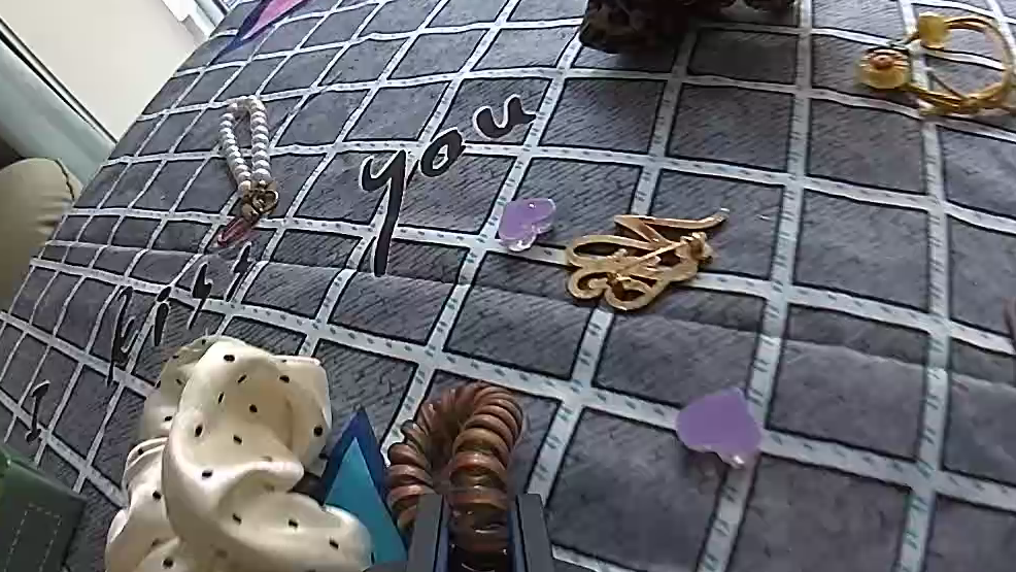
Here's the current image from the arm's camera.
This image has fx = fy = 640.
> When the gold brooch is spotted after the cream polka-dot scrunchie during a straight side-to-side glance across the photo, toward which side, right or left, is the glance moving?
right
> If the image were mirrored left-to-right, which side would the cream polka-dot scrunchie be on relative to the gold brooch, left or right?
right
